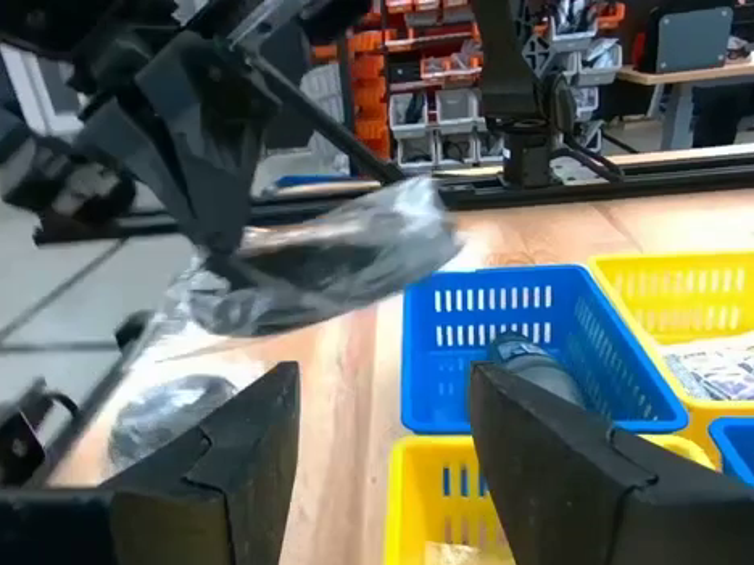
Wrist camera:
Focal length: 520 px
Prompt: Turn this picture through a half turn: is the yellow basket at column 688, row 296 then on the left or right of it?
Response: Left

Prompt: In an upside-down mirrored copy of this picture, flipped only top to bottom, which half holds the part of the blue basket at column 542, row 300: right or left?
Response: Right

